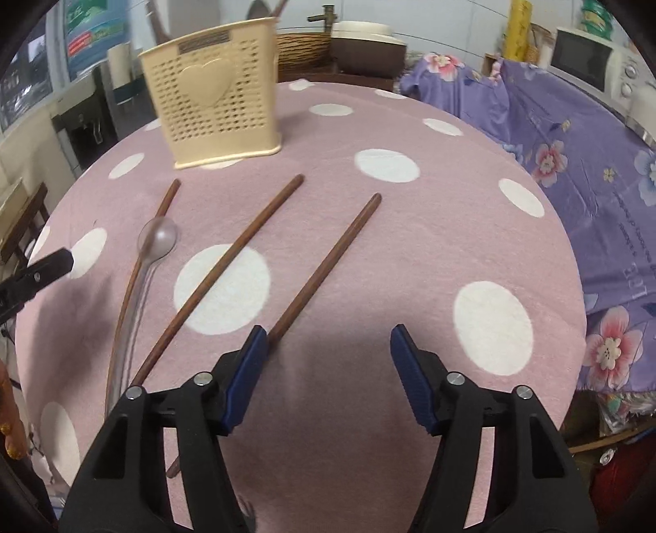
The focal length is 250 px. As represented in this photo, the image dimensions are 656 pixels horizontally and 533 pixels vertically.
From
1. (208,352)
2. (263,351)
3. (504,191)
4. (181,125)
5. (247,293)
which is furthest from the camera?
(504,191)

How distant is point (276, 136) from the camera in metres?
0.250

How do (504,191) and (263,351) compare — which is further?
(504,191)

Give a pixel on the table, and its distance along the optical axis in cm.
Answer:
(369,229), 18.6 cm

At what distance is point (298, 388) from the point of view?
0.117 metres

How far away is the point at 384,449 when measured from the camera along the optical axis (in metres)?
0.097

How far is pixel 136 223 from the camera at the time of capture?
0.192 metres

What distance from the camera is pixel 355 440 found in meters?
0.100

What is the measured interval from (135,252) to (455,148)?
1.292ft

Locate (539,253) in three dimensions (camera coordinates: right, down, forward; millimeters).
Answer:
(202, -11, 177)

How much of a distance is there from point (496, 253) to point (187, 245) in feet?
0.815

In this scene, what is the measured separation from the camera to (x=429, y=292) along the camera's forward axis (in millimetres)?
153

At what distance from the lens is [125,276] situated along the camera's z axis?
15.5 centimetres

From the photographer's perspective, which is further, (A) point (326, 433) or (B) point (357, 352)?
(B) point (357, 352)

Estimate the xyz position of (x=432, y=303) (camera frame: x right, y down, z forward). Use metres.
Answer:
(0.066, 0.024, 0.148)

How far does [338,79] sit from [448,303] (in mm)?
751

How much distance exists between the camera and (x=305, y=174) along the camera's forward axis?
230 mm

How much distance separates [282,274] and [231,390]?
98 mm
